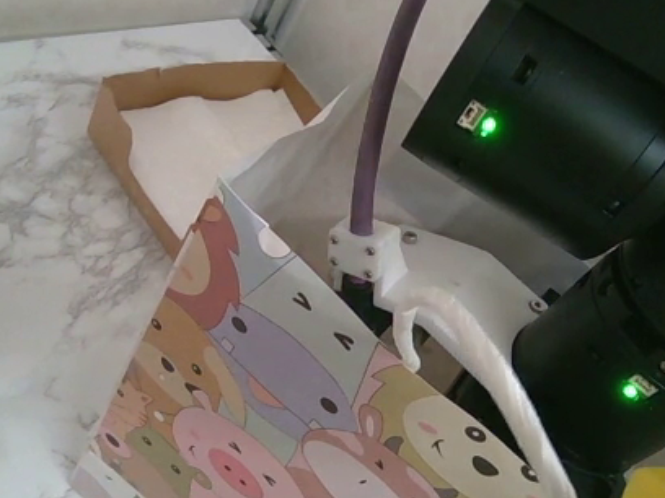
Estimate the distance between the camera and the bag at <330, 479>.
21.7 centimetres.
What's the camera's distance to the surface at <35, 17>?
57.9 centimetres.
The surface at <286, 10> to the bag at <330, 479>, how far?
68.1 centimetres.
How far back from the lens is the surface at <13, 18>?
56.6 centimetres.
